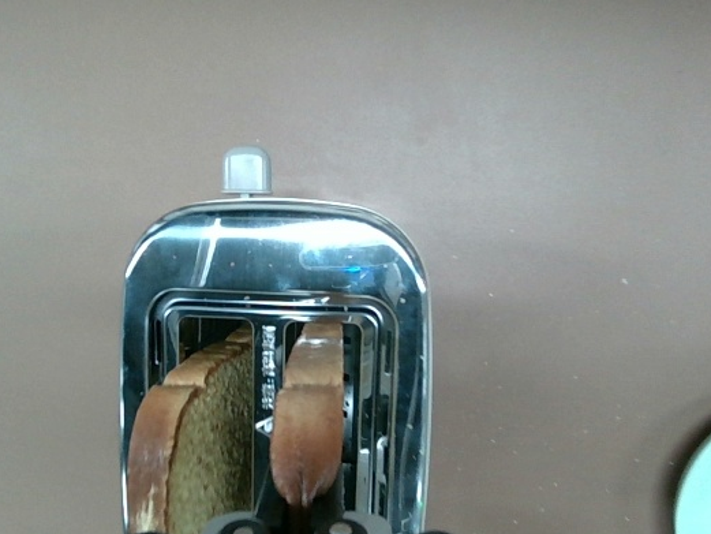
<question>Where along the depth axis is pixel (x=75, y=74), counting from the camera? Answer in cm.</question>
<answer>42.8 cm</answer>
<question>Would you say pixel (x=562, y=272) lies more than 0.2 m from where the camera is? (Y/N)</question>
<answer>Y</answer>
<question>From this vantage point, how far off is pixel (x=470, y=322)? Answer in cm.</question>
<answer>43.1 cm</answer>
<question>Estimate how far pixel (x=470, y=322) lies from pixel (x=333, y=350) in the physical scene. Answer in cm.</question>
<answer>27.5 cm</answer>
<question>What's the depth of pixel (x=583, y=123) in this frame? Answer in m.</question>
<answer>0.419 m</answer>
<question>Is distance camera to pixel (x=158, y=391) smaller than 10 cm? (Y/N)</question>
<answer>N</answer>
